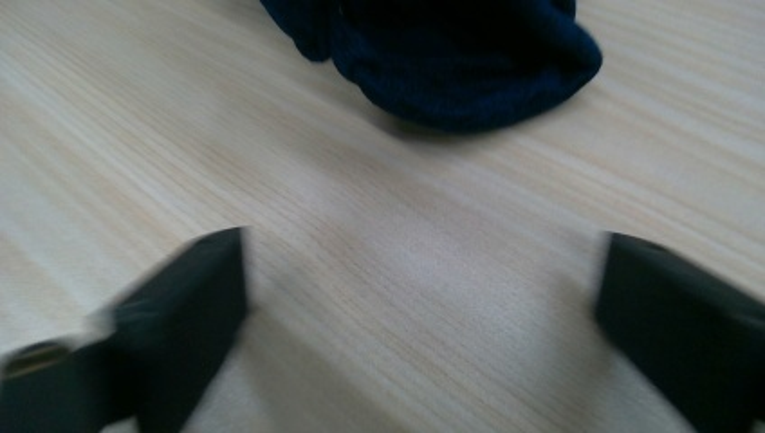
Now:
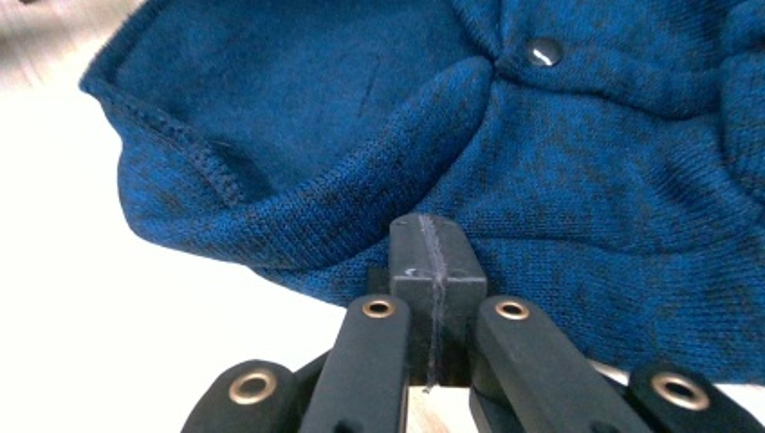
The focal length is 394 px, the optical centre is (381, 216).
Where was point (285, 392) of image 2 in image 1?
on the gripper
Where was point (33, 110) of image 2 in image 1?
out of view
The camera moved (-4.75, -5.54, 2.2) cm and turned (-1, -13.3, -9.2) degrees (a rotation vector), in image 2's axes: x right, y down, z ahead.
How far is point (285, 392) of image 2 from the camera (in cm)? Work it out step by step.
Match in image 1: it moves with the camera, so can't triangulate
Depth by eye ≈ 5.5 cm
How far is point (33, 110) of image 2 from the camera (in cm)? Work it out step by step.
Match in image 1: out of view, so can't triangulate
Depth by eye ≈ 18.0 cm
